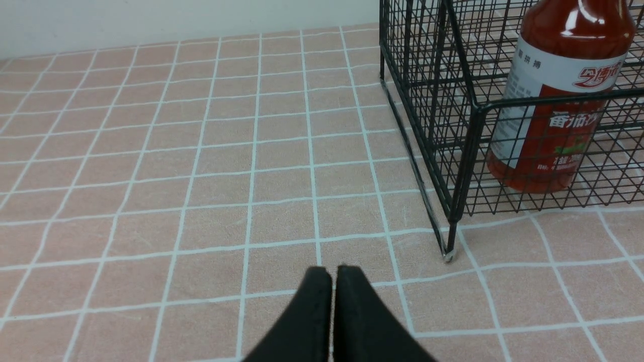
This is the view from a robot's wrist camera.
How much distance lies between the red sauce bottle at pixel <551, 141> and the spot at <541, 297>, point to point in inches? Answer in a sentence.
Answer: That's roughly 3.6 inches.
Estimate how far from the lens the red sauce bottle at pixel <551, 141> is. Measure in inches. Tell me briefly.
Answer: Approximately 10.5 inches.
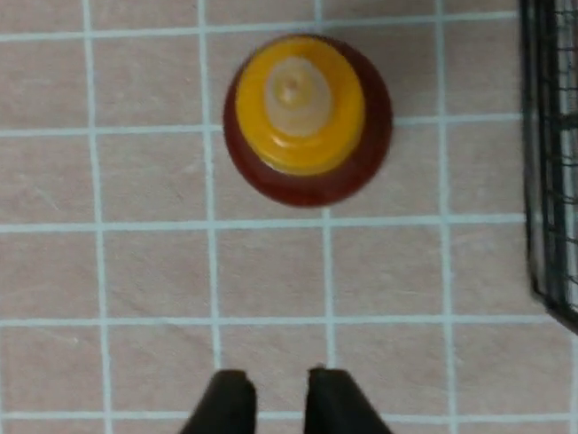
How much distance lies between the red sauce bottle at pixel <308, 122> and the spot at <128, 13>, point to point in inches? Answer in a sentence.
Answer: That's roughly 6.9 inches.
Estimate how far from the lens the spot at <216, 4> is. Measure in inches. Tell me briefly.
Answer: Approximately 13.1 inches.
